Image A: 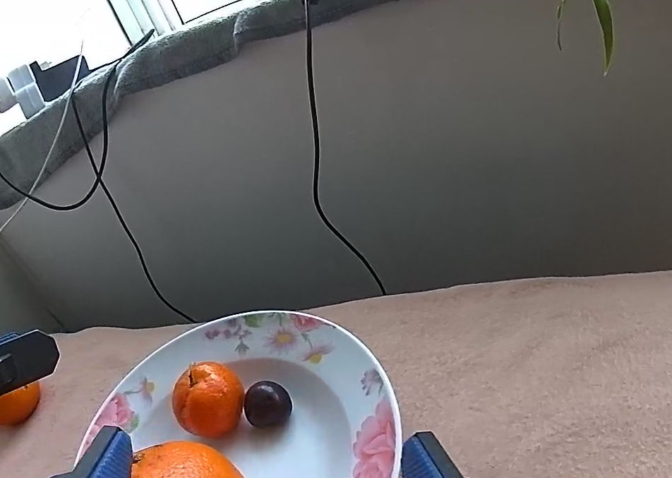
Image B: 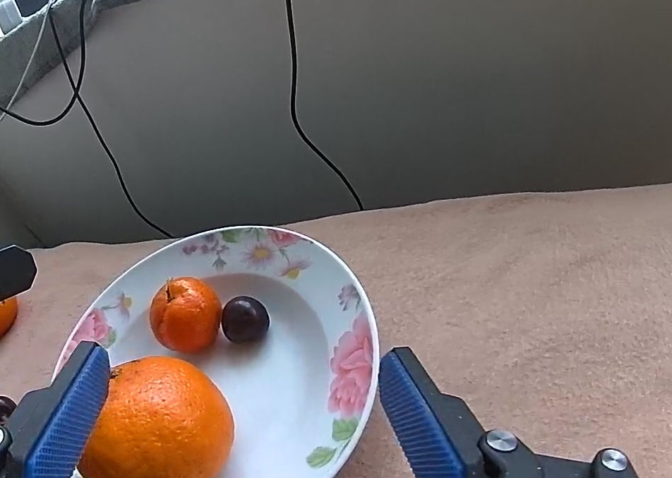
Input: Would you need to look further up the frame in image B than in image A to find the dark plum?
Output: yes
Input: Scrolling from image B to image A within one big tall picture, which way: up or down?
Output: up
